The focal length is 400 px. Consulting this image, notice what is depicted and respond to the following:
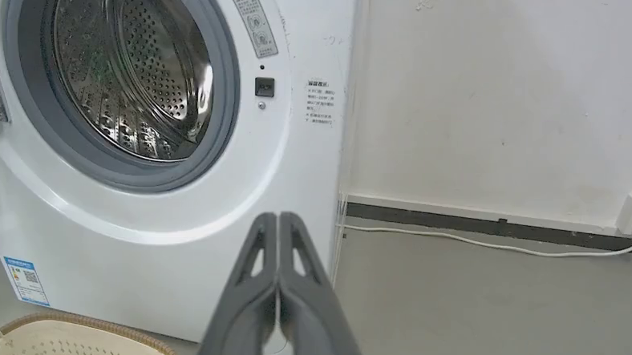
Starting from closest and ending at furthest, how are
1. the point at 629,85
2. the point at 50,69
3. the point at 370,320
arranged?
1. the point at 50,69
2. the point at 370,320
3. the point at 629,85

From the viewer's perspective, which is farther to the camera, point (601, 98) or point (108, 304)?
point (601, 98)

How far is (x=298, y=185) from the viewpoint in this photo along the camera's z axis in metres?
0.48

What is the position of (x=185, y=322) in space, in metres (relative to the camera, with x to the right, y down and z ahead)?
(-0.221, 0.246, 0.634)

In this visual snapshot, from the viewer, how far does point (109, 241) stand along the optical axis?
579 mm

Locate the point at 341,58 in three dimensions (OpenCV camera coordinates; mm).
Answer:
(24, -121, 411)

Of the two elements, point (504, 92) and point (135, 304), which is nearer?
point (135, 304)

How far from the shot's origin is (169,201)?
548 mm

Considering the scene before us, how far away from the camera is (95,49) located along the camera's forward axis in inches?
25.20

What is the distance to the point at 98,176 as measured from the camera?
0.56 m

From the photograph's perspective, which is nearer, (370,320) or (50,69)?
(50,69)

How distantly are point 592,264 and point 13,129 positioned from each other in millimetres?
1221

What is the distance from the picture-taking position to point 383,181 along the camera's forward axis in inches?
41.25

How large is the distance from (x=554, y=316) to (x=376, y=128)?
54.7 cm

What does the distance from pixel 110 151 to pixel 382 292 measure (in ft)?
2.00

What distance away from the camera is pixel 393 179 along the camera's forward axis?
1.04m

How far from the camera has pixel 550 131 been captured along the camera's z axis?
0.94m

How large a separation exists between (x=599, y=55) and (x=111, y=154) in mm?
956

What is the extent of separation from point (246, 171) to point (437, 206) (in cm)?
68.1

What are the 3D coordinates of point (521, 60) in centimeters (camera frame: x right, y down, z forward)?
(42.8, -24.5, 88.5)

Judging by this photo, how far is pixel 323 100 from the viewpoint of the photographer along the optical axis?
1.420ft

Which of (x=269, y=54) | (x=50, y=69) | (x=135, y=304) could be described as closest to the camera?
(x=269, y=54)

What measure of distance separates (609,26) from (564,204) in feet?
1.31
